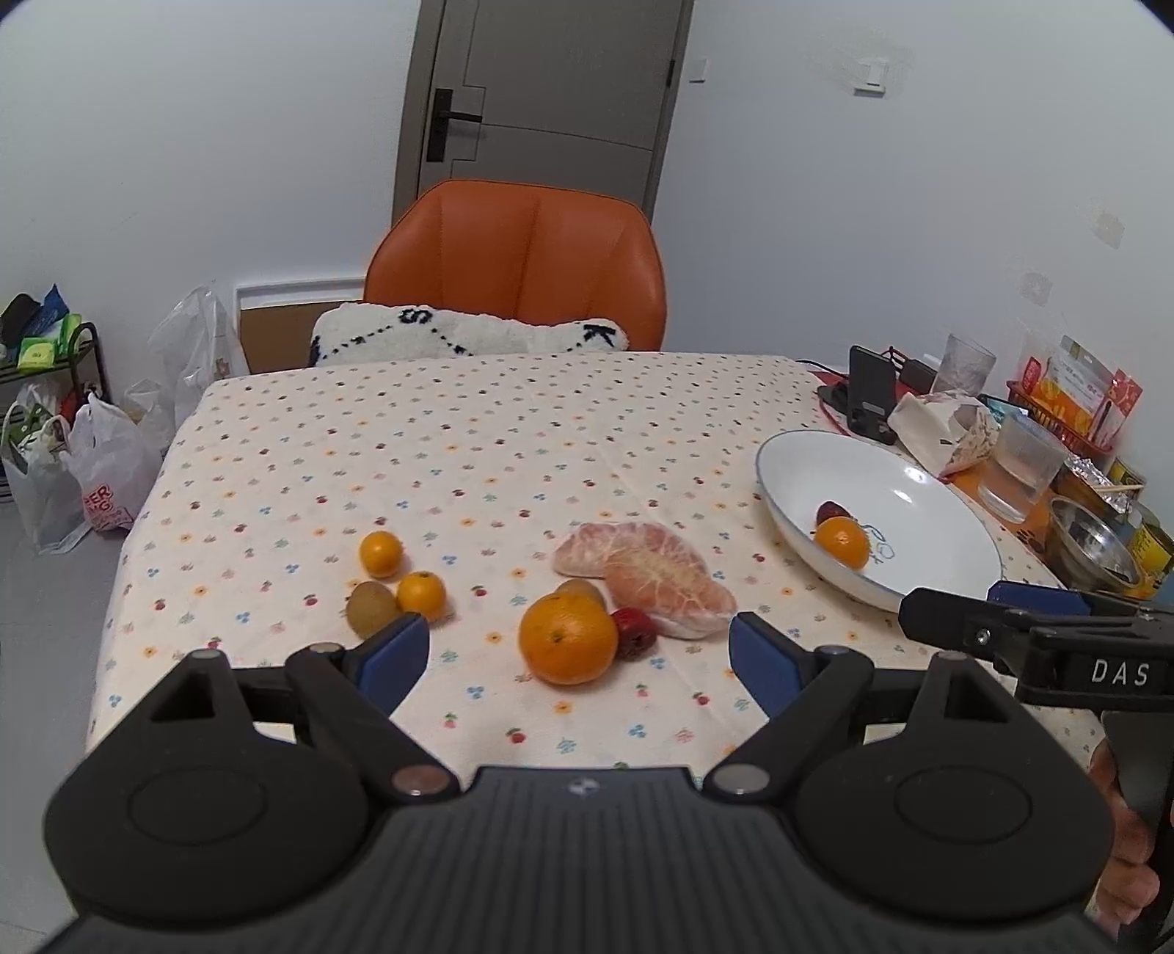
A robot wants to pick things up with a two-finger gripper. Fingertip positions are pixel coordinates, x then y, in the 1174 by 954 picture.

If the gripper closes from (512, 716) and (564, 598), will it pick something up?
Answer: Yes

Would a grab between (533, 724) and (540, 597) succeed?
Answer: Yes

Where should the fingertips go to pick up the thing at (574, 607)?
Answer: [[490, 613], [637, 710]]

